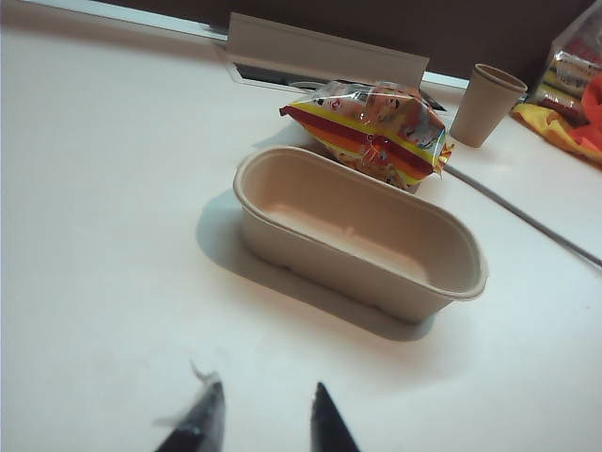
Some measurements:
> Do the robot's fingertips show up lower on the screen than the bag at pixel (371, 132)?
Yes
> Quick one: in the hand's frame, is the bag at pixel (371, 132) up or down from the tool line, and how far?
41 mm down
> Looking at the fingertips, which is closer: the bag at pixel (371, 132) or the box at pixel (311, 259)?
The box
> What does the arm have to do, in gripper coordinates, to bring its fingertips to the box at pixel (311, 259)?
9 mm right; 79 mm down; 176 mm forward
